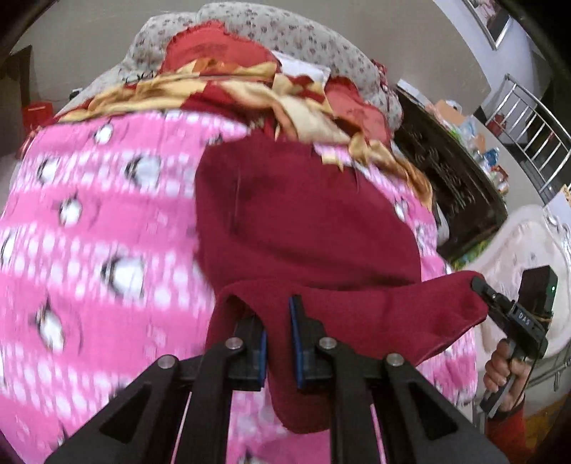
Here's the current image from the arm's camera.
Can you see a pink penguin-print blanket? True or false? true
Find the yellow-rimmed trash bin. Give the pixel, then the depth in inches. I don't see a yellow-rimmed trash bin.
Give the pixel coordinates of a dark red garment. (307, 221)
